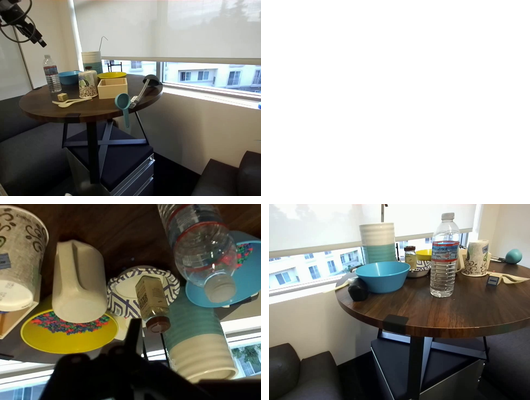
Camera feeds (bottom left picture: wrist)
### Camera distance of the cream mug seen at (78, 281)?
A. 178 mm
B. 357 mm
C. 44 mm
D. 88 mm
B

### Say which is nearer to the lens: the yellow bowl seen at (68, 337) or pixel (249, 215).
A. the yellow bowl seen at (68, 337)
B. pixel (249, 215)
B

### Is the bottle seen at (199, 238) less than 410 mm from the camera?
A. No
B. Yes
B

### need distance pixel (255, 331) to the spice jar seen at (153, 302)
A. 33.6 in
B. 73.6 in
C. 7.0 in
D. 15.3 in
A

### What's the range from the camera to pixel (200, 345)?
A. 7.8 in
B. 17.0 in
B

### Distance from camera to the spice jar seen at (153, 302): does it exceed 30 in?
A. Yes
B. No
B

